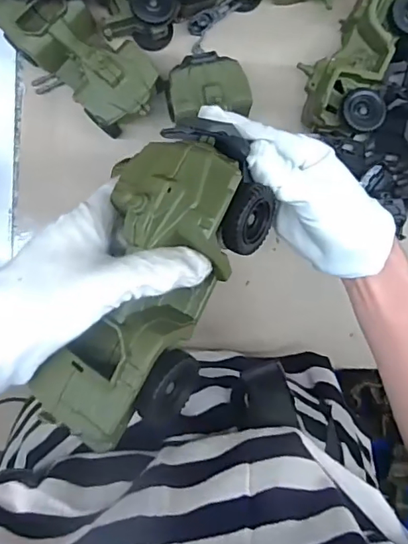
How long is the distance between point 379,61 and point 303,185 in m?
0.26

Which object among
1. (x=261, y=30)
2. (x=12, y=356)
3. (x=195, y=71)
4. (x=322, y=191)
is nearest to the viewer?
(x=12, y=356)

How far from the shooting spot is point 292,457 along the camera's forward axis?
1.035 ft

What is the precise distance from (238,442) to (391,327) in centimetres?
13.1

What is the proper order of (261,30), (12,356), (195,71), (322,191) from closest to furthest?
(12,356) → (322,191) → (195,71) → (261,30)

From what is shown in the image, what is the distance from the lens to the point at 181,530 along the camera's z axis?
26.5cm

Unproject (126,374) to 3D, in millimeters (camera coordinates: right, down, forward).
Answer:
(-41, 54, 280)

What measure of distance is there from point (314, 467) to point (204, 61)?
1.209ft

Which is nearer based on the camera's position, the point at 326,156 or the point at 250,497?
the point at 250,497

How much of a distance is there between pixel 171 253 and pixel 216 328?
295 mm

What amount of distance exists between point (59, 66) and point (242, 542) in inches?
17.95

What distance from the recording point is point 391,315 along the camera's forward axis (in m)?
0.36

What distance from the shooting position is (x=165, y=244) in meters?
0.29

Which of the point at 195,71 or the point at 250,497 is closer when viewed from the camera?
the point at 250,497

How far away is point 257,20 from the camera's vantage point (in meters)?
0.56

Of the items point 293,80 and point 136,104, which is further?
point 293,80

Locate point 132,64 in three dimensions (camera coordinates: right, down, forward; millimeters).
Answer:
(-70, -201, 473)

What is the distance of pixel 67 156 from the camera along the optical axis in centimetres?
54.6

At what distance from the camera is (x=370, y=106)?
494 mm

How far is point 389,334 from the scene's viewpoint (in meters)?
0.36

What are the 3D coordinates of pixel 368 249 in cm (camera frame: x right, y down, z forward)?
(10.8, -1.6, 33.8)

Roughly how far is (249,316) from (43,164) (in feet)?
0.92

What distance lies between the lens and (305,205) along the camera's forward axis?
32.0 centimetres
